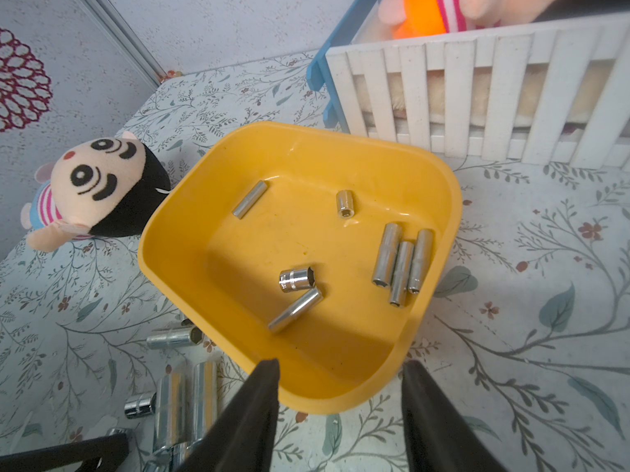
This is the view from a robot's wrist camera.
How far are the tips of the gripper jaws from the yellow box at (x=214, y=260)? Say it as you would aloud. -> two hundred thirty-two millimetres
